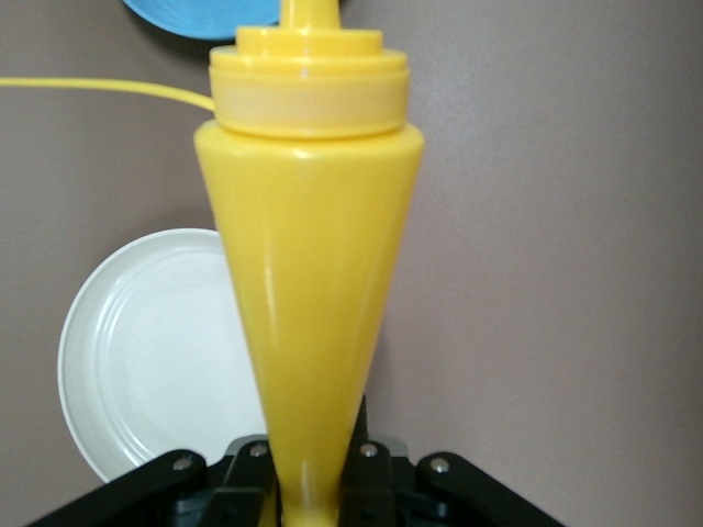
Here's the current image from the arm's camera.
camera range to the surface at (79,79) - 12.6 in.
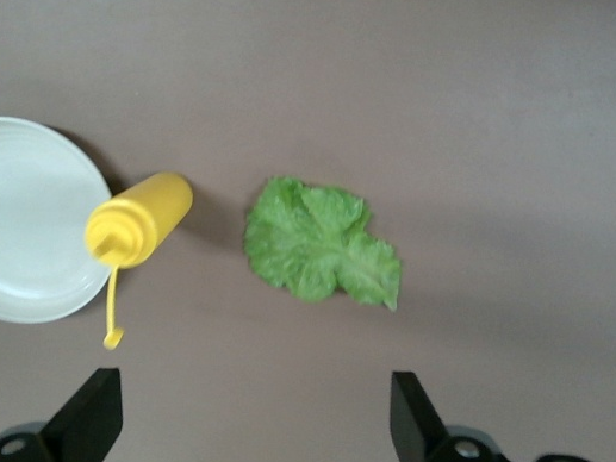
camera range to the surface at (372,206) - 17.3 in.
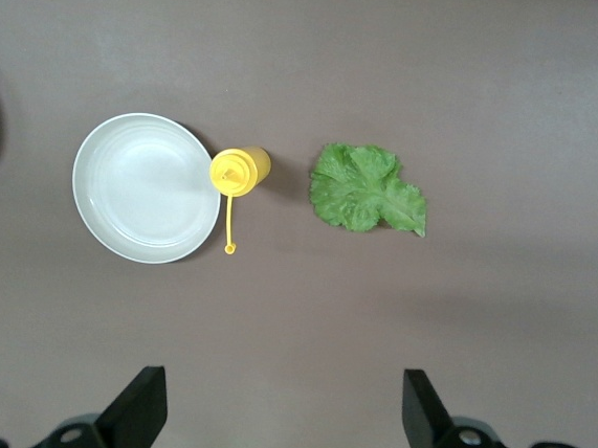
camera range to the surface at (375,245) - 21.6 in.
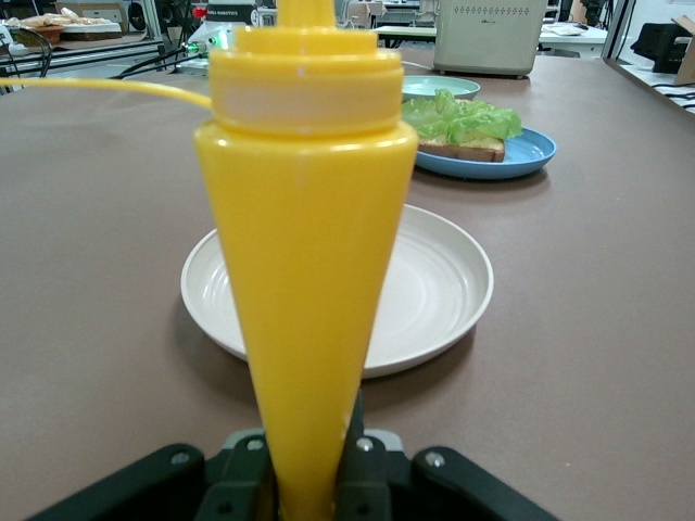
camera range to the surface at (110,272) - 12.1 in.
